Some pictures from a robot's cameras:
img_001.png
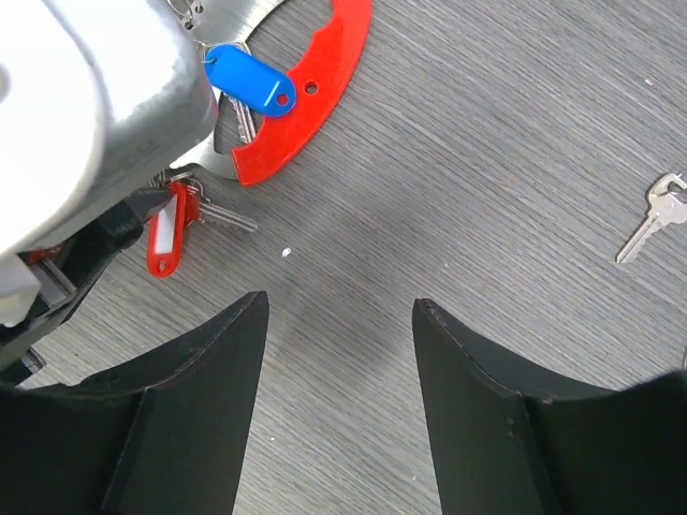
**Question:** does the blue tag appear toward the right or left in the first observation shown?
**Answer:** left

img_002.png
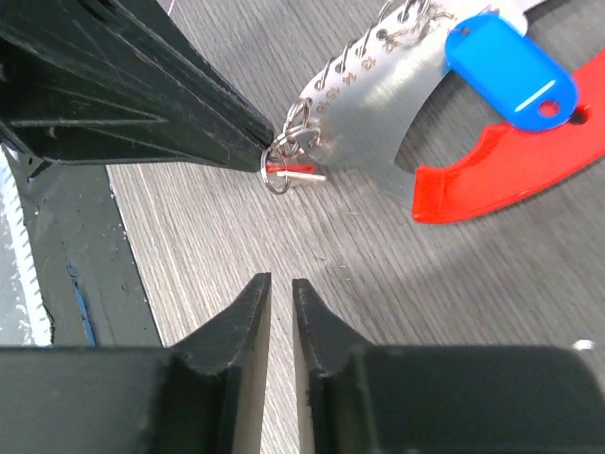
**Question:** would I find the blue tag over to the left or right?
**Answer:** right

